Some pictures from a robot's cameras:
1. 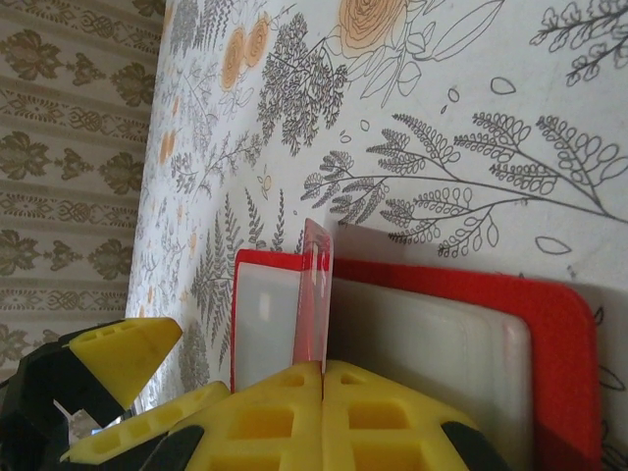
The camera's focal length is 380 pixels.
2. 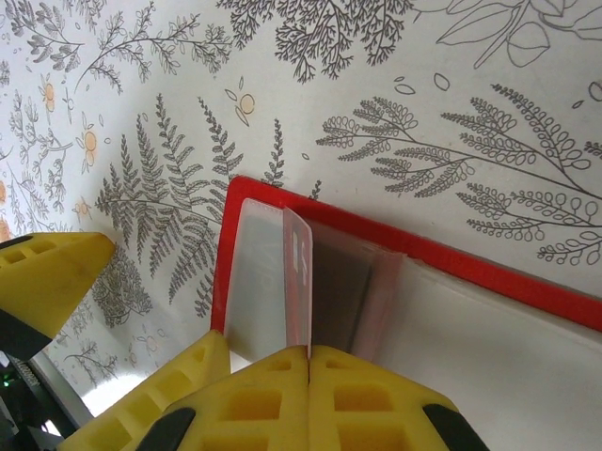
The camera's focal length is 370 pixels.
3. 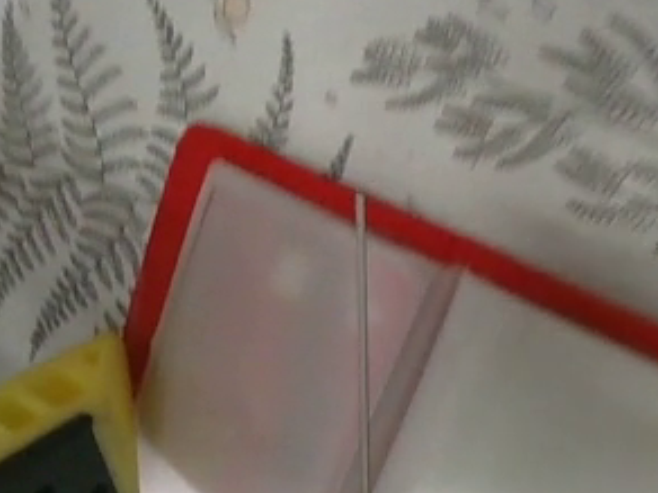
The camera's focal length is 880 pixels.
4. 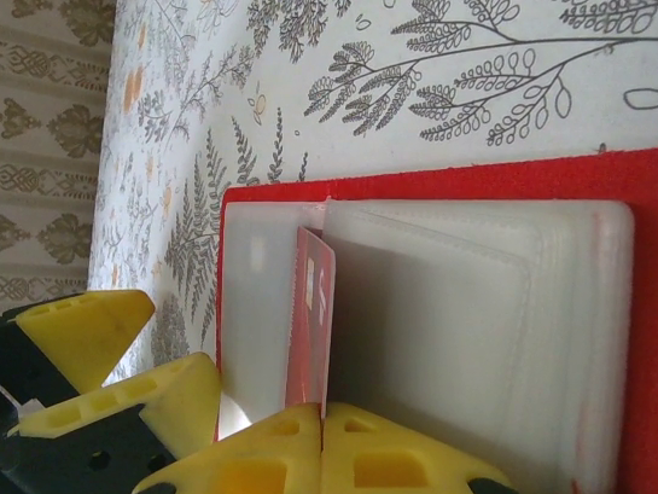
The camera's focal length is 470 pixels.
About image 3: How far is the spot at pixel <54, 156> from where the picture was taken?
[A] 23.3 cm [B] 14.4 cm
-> A
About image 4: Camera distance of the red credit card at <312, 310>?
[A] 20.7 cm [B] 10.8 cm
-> B
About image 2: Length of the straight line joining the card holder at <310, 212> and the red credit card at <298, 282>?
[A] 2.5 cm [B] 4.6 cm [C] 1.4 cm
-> A
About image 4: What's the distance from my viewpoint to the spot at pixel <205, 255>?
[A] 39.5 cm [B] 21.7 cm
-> B
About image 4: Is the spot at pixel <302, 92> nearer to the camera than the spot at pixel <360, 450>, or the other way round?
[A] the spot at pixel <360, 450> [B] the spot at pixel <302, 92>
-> A
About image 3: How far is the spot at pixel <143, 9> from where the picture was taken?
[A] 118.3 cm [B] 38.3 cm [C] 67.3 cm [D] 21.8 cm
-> D
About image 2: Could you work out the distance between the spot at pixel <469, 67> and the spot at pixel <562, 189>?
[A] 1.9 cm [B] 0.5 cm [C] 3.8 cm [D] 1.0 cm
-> C
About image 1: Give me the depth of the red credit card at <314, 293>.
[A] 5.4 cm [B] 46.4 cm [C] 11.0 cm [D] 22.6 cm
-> C
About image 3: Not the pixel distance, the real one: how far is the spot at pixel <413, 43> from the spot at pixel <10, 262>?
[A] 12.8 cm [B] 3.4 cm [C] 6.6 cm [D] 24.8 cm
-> A
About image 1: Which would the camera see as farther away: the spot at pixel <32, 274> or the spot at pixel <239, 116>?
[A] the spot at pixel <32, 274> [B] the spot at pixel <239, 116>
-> A
